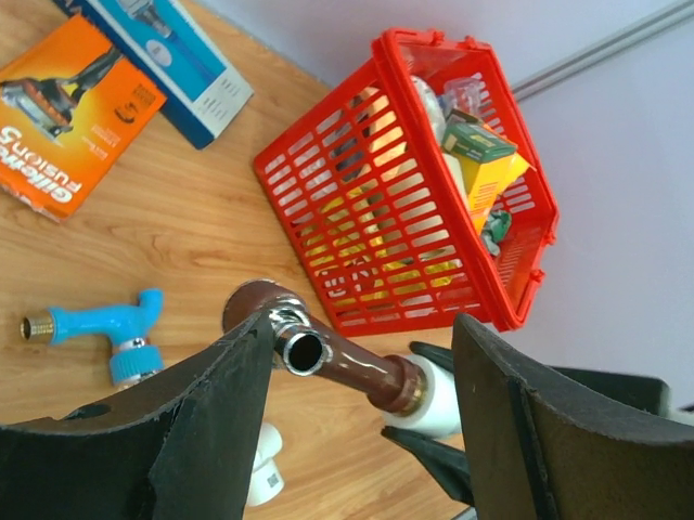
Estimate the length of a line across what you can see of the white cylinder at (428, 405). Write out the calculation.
True size ≈ 3.2 cm
Edge pixels: (418, 432), (442, 369)
Apparent size = √((442 - 418)² + (432 - 369)²) = 67 px
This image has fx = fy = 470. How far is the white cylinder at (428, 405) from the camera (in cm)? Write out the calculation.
Distance from the camera = focal length · true size / apparent size = 470 · 3.2 / 67 = 22.4 cm
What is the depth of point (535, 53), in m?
0.85
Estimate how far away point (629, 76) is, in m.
0.82
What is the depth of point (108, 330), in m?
0.36
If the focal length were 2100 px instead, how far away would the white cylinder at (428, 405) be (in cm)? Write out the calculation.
Distance from the camera = focal length · true size / apparent size = 2100 · 3.2 / 67 = 100.3 cm
